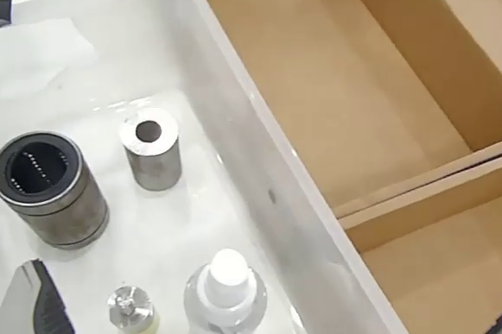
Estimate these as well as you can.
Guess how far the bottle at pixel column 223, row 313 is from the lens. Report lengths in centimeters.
17.4 cm.

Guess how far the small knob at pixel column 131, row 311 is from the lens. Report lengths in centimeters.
23.2 cm.

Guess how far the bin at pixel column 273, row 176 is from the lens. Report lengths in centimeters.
24.9 cm.

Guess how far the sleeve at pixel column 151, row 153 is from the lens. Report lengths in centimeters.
26.7 cm.

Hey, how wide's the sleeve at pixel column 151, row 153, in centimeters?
3.5 cm.

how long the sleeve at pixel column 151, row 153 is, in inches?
2.3 in.

